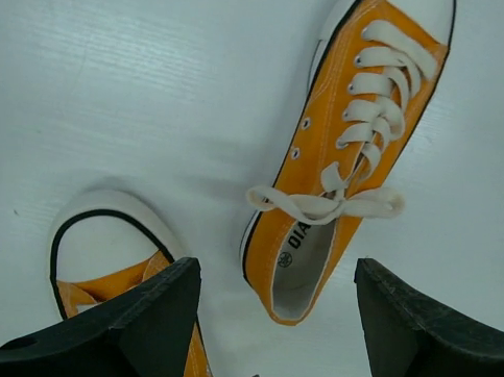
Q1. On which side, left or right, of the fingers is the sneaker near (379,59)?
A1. Right.

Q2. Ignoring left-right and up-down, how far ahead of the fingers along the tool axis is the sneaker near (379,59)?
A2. ~142 millimeters.

